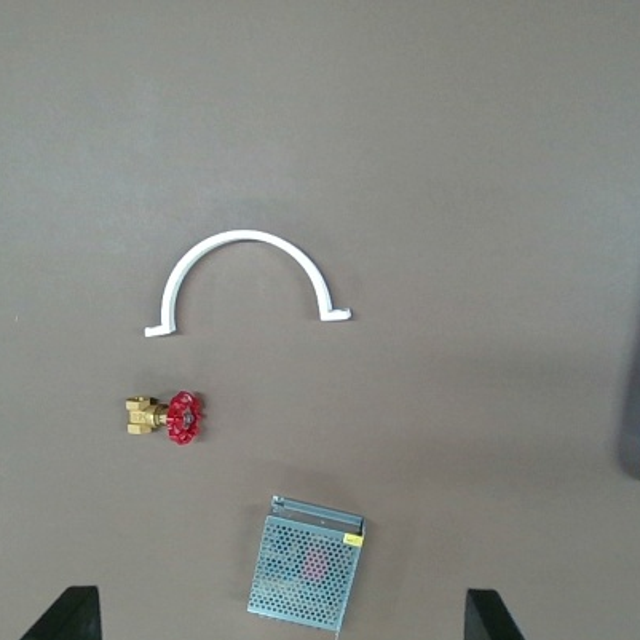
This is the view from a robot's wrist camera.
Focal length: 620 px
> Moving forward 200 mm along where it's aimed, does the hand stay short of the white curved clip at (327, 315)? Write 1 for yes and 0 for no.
1
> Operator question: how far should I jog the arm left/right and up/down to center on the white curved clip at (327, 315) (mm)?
Slide 16 mm right and 95 mm up.
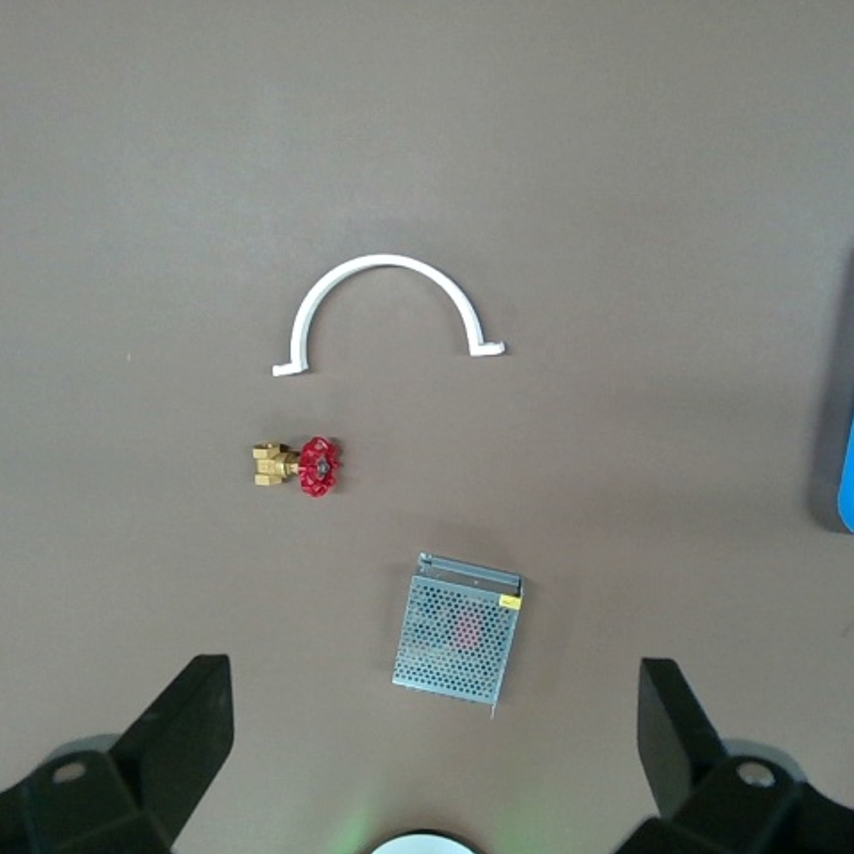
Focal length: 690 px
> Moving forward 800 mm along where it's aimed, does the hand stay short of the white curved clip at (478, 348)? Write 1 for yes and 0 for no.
0
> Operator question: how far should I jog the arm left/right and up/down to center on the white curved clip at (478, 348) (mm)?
Slide 10 mm right and 98 mm up.
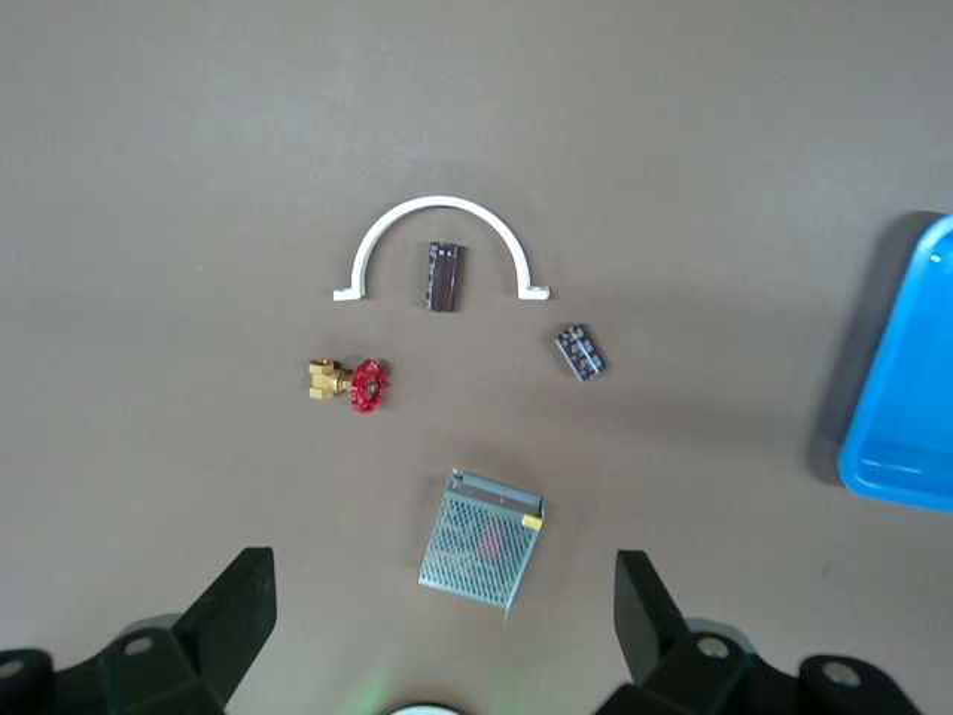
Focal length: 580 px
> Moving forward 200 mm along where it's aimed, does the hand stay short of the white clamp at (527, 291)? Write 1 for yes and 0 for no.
1
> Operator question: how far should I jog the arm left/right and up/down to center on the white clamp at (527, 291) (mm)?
Slide 52 mm right and 96 mm up.
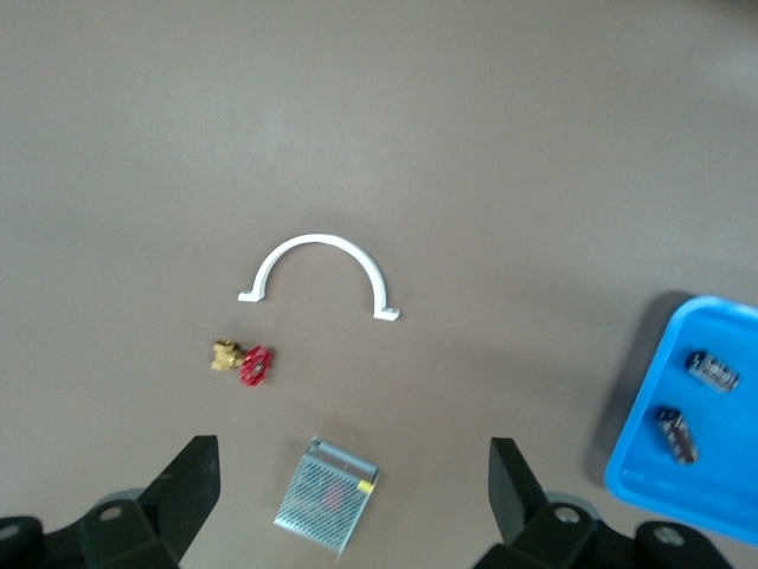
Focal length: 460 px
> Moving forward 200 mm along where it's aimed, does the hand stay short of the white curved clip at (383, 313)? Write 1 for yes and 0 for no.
1
